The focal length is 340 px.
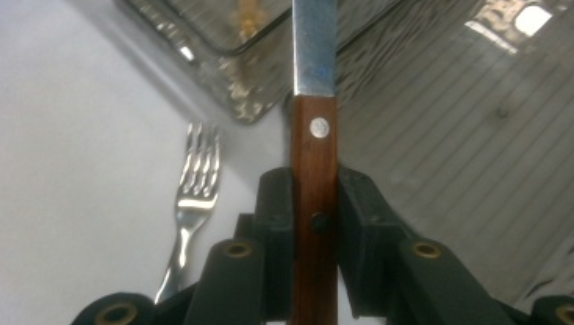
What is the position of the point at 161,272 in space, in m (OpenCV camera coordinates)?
(-0.071, 0.063, 0.190)

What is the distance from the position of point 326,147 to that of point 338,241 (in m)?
0.024

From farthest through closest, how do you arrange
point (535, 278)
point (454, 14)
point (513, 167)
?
1. point (454, 14)
2. point (513, 167)
3. point (535, 278)

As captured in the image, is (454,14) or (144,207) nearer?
(144,207)

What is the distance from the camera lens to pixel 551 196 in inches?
8.05

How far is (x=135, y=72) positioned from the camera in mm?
233

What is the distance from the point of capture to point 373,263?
0.069 meters

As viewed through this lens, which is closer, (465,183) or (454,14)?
(465,183)

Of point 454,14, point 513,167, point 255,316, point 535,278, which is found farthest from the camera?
point 454,14

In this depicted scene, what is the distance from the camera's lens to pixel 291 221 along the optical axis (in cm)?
7.1

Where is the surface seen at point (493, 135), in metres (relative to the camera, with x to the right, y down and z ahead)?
(0.131, -0.017, 0.217)

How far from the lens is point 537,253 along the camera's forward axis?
19.4 cm

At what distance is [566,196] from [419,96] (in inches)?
4.14

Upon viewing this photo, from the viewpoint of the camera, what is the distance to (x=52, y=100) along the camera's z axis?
0.225 m

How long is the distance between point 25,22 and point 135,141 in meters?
0.131

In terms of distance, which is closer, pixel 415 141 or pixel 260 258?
pixel 260 258

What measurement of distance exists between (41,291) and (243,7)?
217 millimetres

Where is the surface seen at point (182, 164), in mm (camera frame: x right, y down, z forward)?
(-66, 2, 212)

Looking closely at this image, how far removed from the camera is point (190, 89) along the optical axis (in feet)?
0.752

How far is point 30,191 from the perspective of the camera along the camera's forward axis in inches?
8.06

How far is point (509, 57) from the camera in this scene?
0.236 meters

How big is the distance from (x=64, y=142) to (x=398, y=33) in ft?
0.705

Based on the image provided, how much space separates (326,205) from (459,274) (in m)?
0.035
